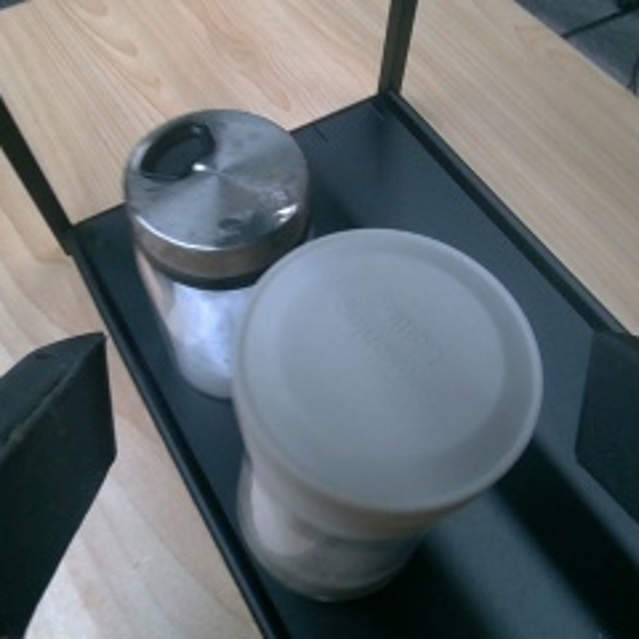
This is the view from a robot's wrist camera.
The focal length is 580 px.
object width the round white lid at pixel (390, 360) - 5.2 centimeters
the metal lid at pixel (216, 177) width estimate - 4.9 centimeters
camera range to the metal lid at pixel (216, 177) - 16.2 centimeters
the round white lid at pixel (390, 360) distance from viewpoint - 10.2 centimeters
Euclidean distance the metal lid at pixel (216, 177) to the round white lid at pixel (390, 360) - 8.6 centimeters
